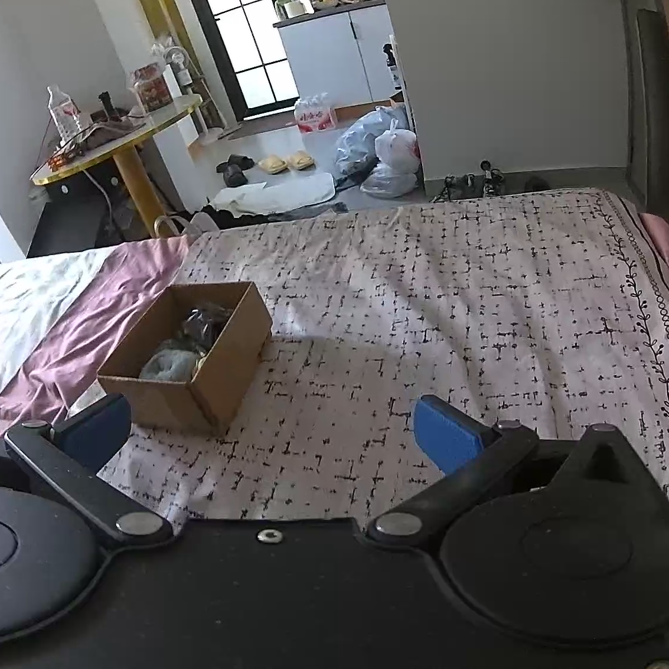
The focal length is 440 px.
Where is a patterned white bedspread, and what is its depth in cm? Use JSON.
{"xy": [465, 303], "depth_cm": 55.3}
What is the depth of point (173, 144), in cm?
200.6
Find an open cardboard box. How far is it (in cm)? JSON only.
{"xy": [170, 395], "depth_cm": 46.4}
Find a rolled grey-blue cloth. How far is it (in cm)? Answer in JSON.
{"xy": [166, 366], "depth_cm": 53.6}
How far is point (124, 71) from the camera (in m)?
1.667
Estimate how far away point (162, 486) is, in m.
0.455
